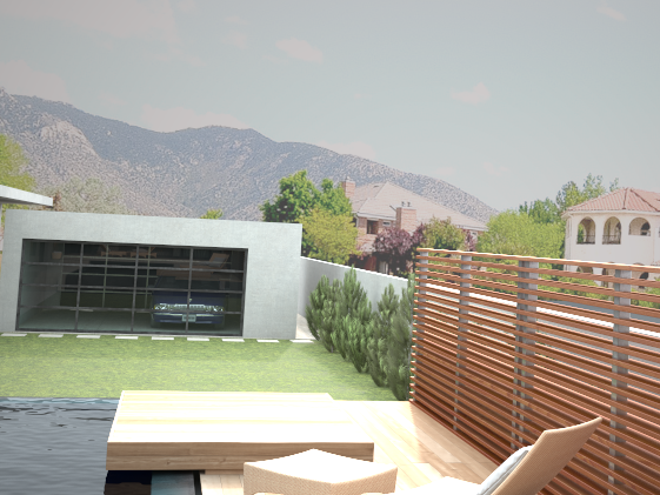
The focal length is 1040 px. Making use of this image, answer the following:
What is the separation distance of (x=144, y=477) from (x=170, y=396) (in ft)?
7.29

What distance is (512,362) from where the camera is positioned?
8484 mm

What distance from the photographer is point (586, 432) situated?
20.1ft

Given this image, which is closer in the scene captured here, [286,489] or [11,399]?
[286,489]

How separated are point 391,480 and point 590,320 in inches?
163

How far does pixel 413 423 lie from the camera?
1060 centimetres

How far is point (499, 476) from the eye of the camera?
601 centimetres

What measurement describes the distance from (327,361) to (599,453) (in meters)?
14.6

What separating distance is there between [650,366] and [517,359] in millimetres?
2274

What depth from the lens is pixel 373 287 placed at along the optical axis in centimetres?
2167

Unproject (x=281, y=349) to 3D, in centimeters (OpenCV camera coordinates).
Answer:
(-102, 220, 2311)

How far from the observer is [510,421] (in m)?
8.72

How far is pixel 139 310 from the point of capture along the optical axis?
82.7ft

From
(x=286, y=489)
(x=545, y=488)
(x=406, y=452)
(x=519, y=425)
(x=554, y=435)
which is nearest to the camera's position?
(x=554, y=435)

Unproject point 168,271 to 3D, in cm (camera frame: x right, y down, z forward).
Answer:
(-379, 53, 2532)

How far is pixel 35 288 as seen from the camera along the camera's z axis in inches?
980

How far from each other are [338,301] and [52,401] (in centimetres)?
1052

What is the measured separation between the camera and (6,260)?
24.6 meters

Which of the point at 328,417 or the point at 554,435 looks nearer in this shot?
the point at 554,435

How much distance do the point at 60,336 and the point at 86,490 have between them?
55.7 feet

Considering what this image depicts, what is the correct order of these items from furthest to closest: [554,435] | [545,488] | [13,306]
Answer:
[13,306] > [545,488] > [554,435]

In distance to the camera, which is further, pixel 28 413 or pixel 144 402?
pixel 28 413

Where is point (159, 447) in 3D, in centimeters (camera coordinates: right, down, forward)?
(-125, 147, 807)
